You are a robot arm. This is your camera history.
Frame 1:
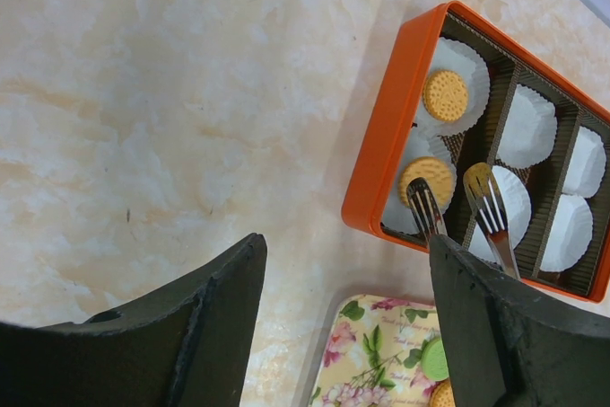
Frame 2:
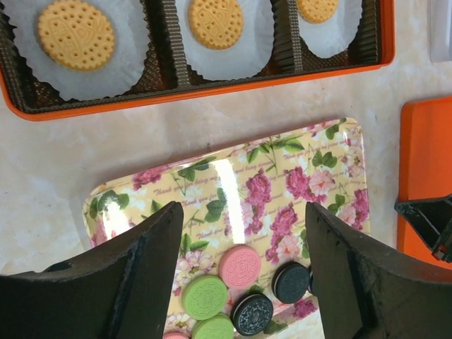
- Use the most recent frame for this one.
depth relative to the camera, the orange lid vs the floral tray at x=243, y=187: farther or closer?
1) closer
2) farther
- 2) farther
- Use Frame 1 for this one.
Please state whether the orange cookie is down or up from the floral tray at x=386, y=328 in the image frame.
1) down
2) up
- 2) up
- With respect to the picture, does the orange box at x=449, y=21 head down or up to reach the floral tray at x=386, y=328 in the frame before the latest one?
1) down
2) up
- 1) down
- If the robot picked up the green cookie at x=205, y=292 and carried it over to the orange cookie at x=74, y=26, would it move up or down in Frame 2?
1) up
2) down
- 1) up
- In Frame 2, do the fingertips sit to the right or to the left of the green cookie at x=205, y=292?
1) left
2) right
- 2) right
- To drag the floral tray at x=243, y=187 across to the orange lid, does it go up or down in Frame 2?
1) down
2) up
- 2) up
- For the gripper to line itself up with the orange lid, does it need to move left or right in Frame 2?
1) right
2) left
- 1) right
